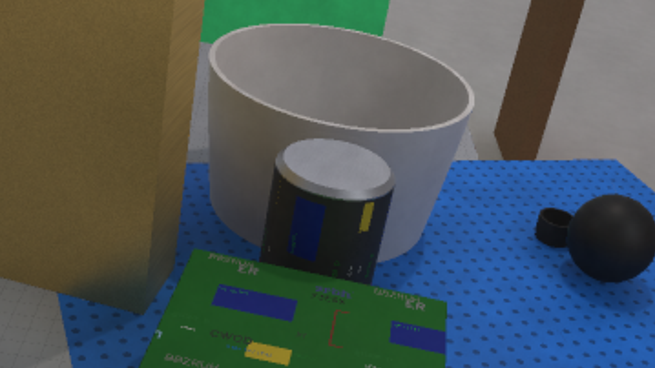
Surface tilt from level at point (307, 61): 84 deg
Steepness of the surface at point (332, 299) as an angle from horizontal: 0 deg
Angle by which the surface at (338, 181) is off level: 2 deg
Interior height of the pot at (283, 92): 11.0 cm
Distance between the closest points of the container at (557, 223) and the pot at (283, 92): 8.8 cm
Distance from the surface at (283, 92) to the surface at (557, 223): 24.9 cm
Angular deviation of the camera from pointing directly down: 63 deg
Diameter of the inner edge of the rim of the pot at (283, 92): 18.8 cm
